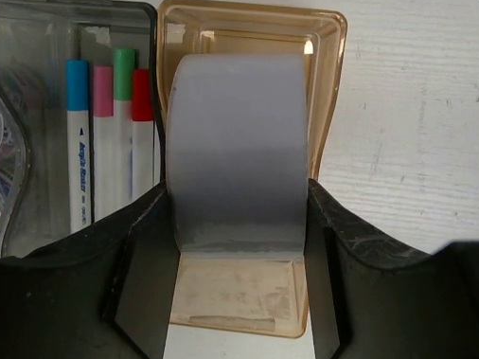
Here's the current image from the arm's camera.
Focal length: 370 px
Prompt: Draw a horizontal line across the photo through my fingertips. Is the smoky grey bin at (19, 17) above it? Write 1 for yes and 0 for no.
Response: 1.

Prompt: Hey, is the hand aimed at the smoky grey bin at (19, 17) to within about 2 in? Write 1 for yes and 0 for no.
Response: 0

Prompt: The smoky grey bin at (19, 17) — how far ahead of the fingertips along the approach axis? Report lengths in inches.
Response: 3.0 in or so.

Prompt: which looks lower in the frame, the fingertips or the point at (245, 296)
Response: In the frame, the point at (245, 296) appears lower than the fingertips.

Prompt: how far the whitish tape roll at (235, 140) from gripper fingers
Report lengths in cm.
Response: It measures 3.3 cm.

